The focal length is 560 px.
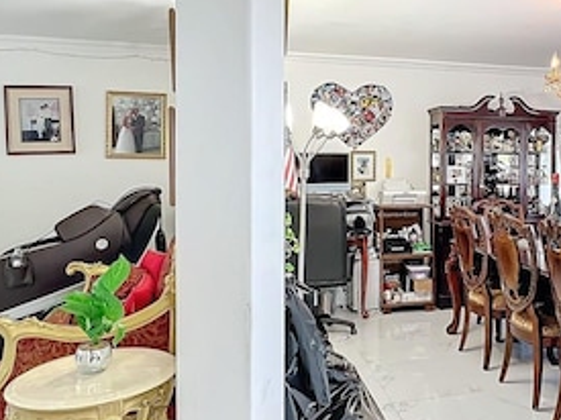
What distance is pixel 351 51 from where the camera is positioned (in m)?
5.07

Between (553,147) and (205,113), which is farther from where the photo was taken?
(553,147)

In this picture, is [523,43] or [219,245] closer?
[219,245]

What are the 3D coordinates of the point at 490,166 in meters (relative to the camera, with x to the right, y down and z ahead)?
(2.07, -0.43, 5.19)

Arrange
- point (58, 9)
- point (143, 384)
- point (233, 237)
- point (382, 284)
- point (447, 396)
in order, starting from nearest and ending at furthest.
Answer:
point (233, 237) < point (143, 384) < point (447, 396) < point (58, 9) < point (382, 284)

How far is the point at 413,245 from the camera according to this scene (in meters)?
5.11

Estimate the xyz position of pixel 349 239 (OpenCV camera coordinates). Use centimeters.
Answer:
(64, 25, 485)

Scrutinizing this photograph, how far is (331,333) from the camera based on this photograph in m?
4.47

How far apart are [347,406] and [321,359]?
21 centimetres

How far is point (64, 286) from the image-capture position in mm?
4072

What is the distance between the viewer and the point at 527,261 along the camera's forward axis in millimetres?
2966

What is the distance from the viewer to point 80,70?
522 centimetres

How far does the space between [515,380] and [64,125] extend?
4125 mm

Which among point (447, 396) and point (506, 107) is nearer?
point (447, 396)

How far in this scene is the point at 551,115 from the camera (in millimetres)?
5098

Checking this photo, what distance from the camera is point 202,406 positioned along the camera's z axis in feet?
6.21

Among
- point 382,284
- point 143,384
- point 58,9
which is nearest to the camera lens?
point 143,384

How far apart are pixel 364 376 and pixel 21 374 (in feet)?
5.97

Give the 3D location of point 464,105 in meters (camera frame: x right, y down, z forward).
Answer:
(1.91, -1.09, 5.49)

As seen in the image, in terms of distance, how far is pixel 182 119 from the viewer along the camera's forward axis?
6.09 feet

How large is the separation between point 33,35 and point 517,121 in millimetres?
4244

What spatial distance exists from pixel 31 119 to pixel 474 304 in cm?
388

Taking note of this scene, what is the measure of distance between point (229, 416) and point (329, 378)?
63 cm
